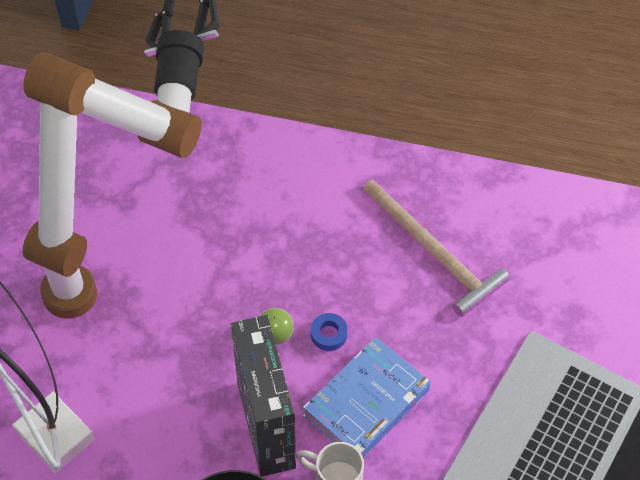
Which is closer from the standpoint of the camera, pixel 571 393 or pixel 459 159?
pixel 571 393

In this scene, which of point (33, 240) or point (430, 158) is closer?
point (33, 240)

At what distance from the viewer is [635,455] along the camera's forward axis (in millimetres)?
1915

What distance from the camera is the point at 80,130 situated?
2.32 meters

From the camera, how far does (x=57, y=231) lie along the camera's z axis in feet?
6.38

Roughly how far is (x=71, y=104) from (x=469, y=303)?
748 millimetres

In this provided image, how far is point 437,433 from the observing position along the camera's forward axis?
199.9 cm

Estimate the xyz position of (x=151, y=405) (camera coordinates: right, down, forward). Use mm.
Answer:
(-273, 268, 2022)

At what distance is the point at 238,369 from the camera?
1.92 metres

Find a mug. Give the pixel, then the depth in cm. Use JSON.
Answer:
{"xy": [335, 462], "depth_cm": 196.7}

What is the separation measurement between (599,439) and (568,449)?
54 millimetres

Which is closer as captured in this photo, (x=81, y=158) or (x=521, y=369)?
(x=521, y=369)

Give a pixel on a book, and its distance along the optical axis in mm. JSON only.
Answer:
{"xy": [367, 397], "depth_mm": 1996}

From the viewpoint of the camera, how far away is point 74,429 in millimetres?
1960

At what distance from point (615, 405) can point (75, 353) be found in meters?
0.89

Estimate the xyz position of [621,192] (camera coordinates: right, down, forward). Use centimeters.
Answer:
(54.4, -8.6, 225.3)

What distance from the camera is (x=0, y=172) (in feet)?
7.43

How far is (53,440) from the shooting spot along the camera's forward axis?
6.327 ft

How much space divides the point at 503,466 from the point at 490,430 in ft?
0.21
